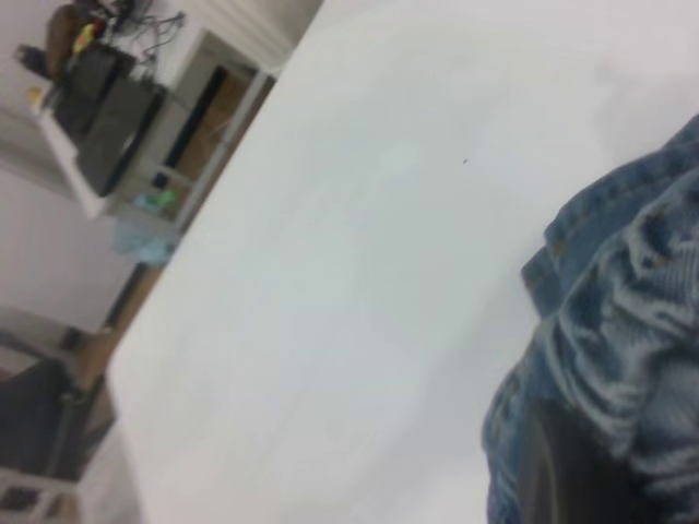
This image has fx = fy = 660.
Please determine whether the spot at (270,369) is closer to the camera than the spot at (130,400).
A) Yes
B) No
A)
what's the gap in depth from the spot at (664,122) to the spot at (180,312)
A) 363 millimetres
B) 168 millimetres
A)
Estimate the camera's range to the spot at (122,380).
A) 784 millimetres
B) 1467 millimetres
C) 224 millimetres
D) 419 millimetres
A)
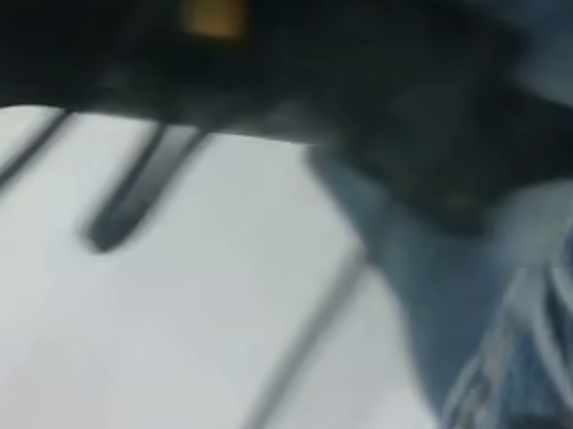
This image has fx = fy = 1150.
Please determine whether the spot at (118,401) is closer to the camera than the spot at (268,274).
A) Yes
B) No
B)
what's the gap in depth from the spot at (450,247) to the spot at (160,291)
A) 1618 millimetres
B) 395 millimetres
C) 195 millimetres
D) 800 millimetres
C)
Estimate the camera's range to the spot at (378,249).
A) 464 millimetres
B) 234 millimetres
A)
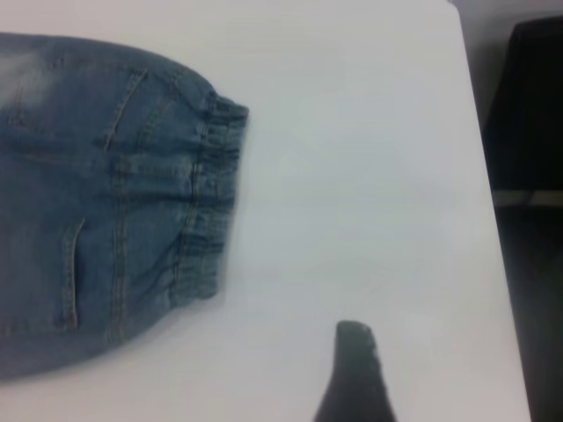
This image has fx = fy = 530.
Estimate the camera's range to the waistband @ (207,202).
A) 526 millimetres
B) 335 millimetres
A)
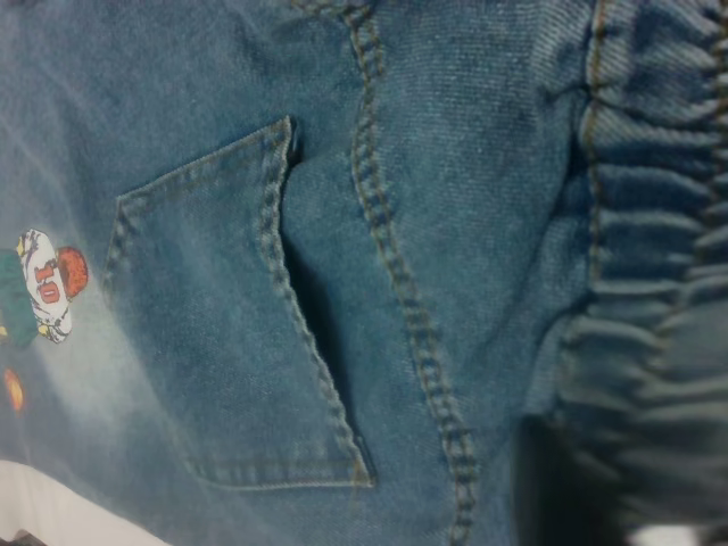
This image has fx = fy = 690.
Estimate the camera's range to the spot at (85,489).
A) 364 millimetres
B) 796 millimetres
C) 1176 millimetres
D) 538 millimetres
A)
